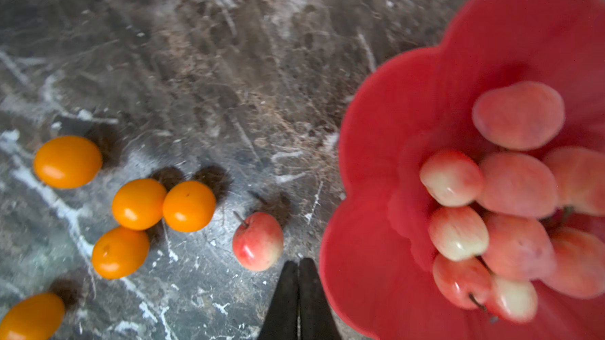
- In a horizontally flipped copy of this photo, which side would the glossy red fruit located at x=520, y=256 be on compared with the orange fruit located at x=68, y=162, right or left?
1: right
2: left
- 2
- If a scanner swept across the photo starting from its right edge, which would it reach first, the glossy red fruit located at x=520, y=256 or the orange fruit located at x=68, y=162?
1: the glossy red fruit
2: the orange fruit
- 1
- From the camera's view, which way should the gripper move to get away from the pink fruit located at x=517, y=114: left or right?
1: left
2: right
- 1
